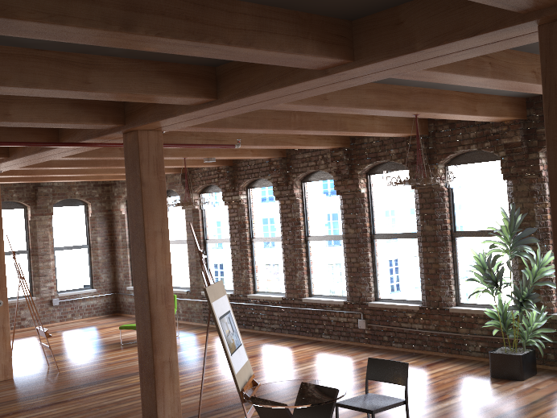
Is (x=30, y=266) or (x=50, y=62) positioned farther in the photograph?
(x=30, y=266)

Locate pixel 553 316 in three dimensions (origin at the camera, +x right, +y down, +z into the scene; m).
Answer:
(3.39, 1.32, 8.96)

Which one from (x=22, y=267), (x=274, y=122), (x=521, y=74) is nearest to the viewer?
(x=521, y=74)

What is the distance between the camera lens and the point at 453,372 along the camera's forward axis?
916cm

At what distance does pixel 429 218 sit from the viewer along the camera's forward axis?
10247 mm

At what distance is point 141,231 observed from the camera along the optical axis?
6.97 m

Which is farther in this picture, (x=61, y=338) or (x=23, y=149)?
(x=61, y=338)

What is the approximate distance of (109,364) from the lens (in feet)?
36.1

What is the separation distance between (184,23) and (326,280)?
28.4 ft

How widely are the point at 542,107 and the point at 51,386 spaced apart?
740 cm

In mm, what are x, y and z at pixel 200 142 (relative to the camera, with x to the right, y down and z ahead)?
(-1024, -870, 9255)

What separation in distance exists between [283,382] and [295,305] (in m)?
7.09

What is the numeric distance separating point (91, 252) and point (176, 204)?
6.87 meters

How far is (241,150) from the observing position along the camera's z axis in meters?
11.6

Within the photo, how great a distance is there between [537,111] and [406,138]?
1.86 m

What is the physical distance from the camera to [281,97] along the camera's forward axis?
5.66 metres

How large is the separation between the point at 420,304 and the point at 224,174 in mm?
4580

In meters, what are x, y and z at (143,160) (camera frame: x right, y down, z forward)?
(-1.33, -0.48, 6.96)

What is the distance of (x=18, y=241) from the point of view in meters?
15.6

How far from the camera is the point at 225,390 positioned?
29.3 ft

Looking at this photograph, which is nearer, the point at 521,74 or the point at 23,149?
the point at 521,74

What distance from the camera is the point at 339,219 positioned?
1178cm

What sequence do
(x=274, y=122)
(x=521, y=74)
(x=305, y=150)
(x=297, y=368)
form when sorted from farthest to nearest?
(x=305, y=150) → (x=297, y=368) → (x=274, y=122) → (x=521, y=74)
